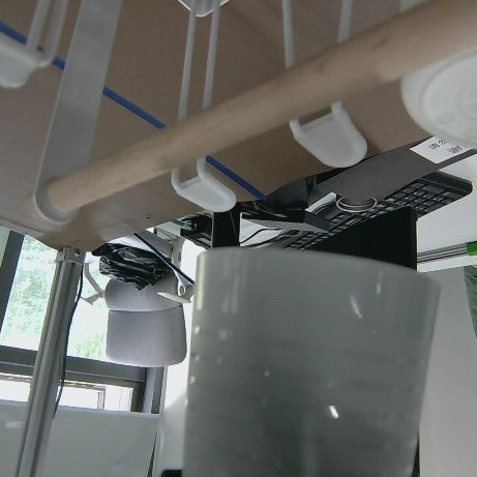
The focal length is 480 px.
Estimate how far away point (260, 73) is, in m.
0.371
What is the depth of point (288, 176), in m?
0.514
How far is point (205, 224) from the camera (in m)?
0.847
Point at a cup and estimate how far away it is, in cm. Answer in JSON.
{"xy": [312, 341], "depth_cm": 10.8}
